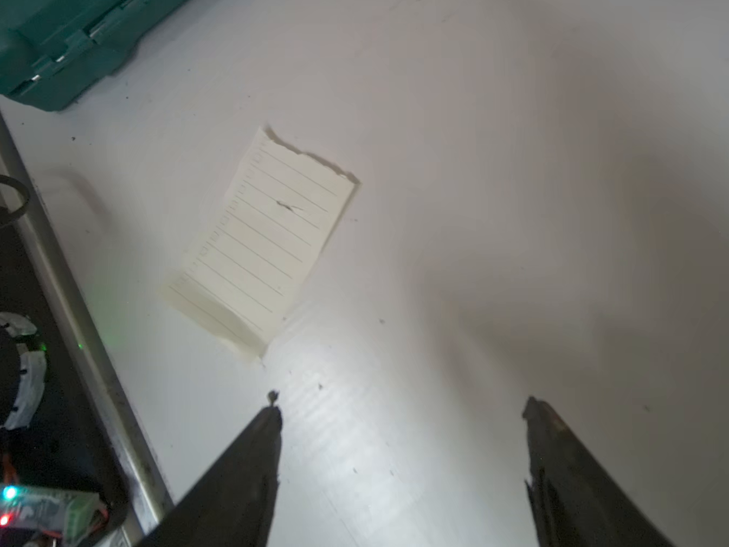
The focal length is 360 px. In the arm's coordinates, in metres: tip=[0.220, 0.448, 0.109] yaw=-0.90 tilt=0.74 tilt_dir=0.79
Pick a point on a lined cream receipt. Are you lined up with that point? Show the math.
Lined cream receipt: at (235, 284)
Going straight down, the gripper lands at: (419, 380)
Offset right in the picture ≈ -0.103 m
Offset up in the picture ≈ 0.044 m
Picture right, in the arm's axes = (cos(yaw), sin(yaw)) = (cos(-0.90), sin(-0.90)) = (0.622, -0.783)
Picture up, in the arm's axes = (-sin(yaw), cos(yaw)) = (0.783, 0.622)
Move = offset right × picture right + offset up × picture up = -0.103 × (0.622, -0.783) + 0.044 × (0.783, 0.622) = (-0.030, 0.108) m
Target = tip + move = (0.220, 0.448) + (-0.030, 0.108) = (0.190, 0.556) m
Length of the move = √((-0.030)² + 0.108²) = 0.112 m
Lined up (within 0.02 m)? 0.112 ≥ 0.02, so no
